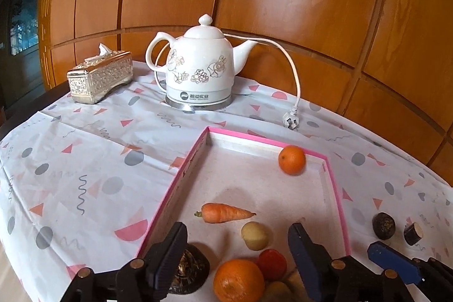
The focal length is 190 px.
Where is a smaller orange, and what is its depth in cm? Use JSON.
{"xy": [291, 159], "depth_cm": 24.6}
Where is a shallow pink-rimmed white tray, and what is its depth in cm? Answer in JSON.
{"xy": [333, 181], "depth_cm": 23.3}
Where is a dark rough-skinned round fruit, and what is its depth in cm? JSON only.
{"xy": [190, 272], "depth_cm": 13.1}
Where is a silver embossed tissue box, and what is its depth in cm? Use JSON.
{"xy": [100, 79], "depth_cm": 33.9}
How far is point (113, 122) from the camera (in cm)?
30.5
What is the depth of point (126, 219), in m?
0.179
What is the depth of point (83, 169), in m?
0.215
